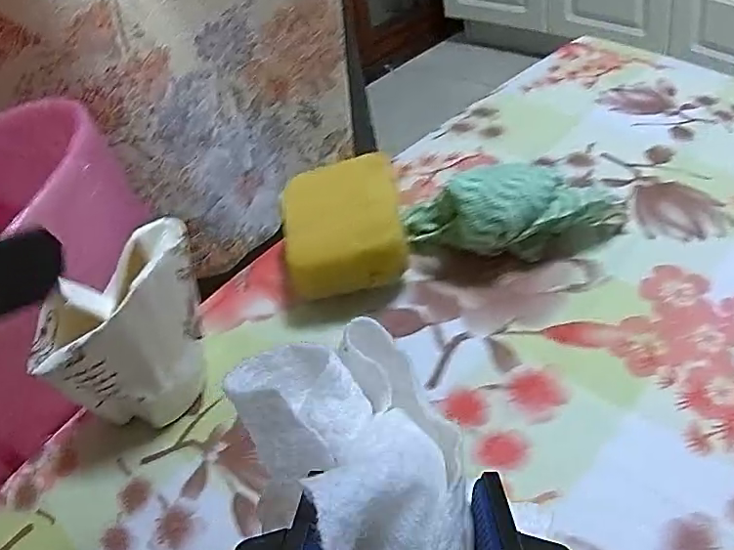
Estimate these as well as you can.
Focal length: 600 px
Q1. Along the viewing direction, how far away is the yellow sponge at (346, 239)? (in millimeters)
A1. 235 mm

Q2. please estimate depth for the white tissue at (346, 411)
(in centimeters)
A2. 12.2 cm

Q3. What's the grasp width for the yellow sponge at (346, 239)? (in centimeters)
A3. 4.8 cm

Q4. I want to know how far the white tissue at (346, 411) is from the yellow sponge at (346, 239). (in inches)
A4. 5.0 in

